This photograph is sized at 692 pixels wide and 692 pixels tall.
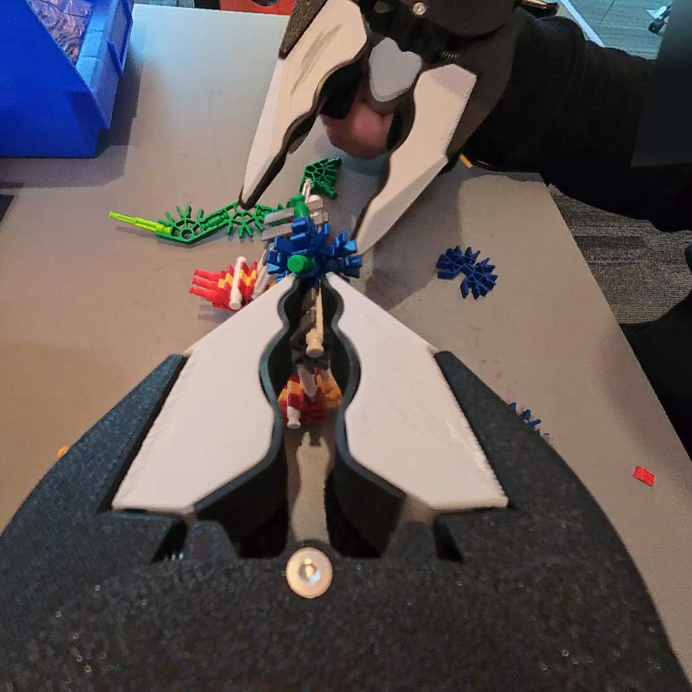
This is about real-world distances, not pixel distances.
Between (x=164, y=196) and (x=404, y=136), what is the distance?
166 millimetres

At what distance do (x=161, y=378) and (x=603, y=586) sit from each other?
8.4 centimetres

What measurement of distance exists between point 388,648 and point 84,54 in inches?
12.85

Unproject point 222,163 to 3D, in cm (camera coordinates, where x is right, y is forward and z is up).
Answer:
(-9.1, 27.2, 13.3)

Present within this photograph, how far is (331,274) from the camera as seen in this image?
133 millimetres

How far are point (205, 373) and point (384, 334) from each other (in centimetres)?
4.5

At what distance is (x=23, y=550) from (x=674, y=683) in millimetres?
85

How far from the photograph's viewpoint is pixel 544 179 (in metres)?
0.323

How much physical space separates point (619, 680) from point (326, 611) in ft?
0.105

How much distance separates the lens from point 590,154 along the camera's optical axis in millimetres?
294

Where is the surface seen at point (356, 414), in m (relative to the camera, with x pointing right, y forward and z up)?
(0.001, 0.081, -0.013)

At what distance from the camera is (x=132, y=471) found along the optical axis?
6.7cm

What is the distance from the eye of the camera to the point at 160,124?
0.916ft

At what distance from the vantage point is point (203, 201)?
254mm

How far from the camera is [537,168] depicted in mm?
313

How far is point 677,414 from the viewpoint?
0.285 meters

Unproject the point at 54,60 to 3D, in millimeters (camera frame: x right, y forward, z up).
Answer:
(-157, 190, 153)

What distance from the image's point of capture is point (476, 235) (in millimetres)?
280
